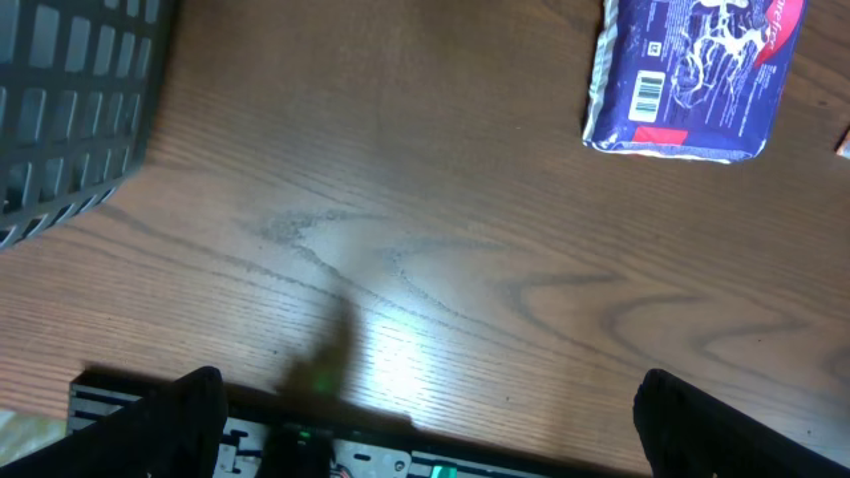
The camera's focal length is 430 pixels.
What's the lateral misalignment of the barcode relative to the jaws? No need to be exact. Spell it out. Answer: six inches right
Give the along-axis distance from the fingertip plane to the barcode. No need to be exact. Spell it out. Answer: nine inches
